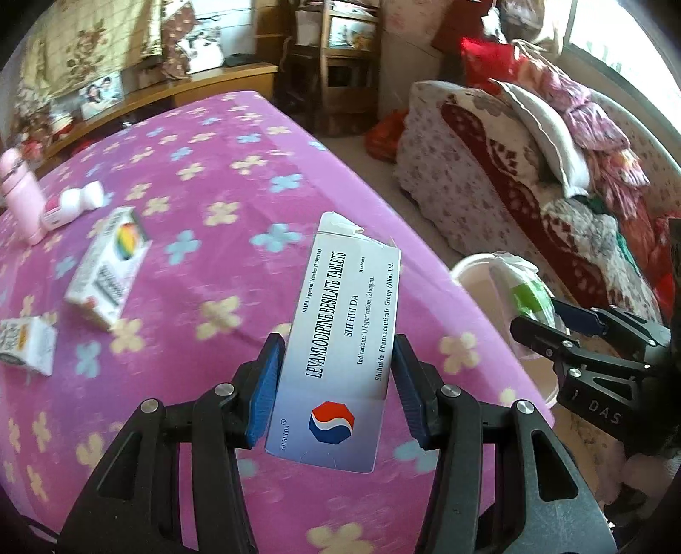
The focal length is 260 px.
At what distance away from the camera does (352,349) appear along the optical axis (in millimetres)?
107

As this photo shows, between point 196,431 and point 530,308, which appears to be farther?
point 530,308

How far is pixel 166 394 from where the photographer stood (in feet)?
0.473

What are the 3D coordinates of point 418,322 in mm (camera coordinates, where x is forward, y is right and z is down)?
(201, 65, 35)

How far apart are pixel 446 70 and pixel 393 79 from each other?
1.104 ft

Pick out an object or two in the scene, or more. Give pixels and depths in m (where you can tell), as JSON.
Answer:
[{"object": "purple flowered tablecloth", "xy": [213, 179], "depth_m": 0.286}, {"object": "pack", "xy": [528, 294], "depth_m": 0.145}, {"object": "small green-white box", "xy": [26, 345]}, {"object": "pink bottle", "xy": [19, 192]}, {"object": "rainbow-marked medicine box", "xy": [111, 273], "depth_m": 0.158}, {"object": "bin", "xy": [473, 269], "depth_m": 0.379}]

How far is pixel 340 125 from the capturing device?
1246 mm

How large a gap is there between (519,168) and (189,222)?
719 mm

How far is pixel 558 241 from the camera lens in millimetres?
456

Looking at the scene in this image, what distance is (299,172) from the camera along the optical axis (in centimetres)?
30.4

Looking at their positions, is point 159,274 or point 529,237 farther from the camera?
point 529,237

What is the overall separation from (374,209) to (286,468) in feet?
0.835

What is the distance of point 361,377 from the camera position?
10.2 centimetres

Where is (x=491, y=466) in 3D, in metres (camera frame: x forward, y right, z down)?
(0.133, 0.116, 0.141)

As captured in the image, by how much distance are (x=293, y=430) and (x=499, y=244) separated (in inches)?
29.86

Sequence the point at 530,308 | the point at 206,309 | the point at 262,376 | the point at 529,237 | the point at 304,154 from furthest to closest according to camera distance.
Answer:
the point at 529,237, the point at 304,154, the point at 206,309, the point at 530,308, the point at 262,376

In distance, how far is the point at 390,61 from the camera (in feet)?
3.525

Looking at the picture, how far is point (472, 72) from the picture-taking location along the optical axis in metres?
0.643
